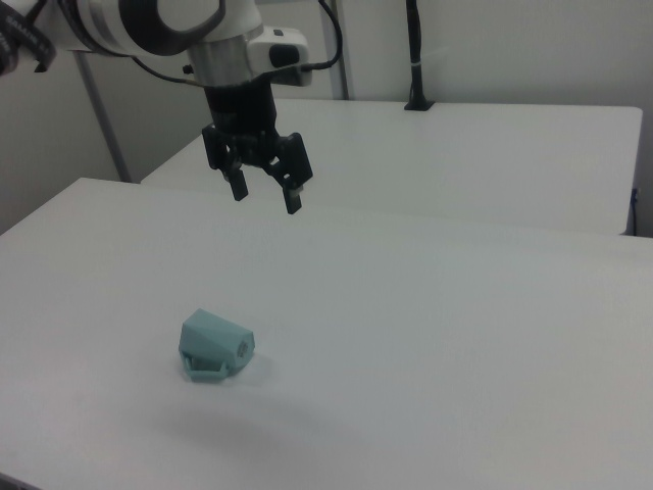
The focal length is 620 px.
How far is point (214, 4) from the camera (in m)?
0.589
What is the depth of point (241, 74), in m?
0.659
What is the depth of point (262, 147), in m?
0.721
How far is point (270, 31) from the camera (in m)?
0.690
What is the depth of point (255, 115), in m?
0.693
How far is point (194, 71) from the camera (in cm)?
67.7
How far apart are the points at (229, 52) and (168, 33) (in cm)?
9.2
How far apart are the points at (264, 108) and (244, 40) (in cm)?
8.1
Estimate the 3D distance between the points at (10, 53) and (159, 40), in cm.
13.9
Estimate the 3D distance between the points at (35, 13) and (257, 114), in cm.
23.7
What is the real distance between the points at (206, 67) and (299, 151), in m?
0.137
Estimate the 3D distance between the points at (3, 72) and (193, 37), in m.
0.178
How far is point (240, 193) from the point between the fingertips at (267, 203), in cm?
4.4
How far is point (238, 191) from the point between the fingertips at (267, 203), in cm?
4.5
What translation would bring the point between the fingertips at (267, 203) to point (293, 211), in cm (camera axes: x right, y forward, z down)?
3.4, -3.3, 1.2
